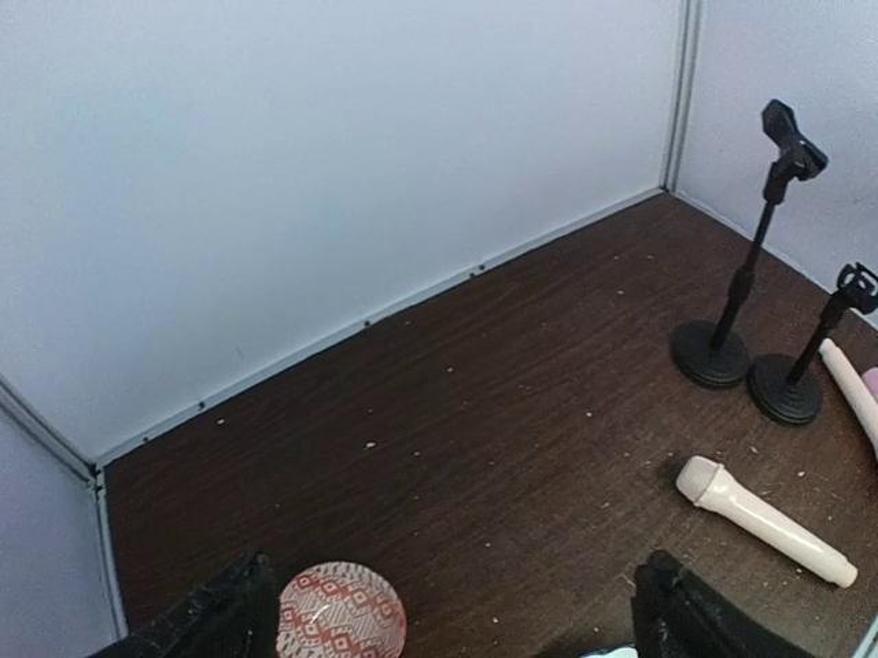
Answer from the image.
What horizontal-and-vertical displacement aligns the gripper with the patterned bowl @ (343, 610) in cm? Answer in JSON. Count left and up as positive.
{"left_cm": 10.2, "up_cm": -29.4}

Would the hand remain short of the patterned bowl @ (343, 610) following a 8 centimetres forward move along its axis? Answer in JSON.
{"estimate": true}

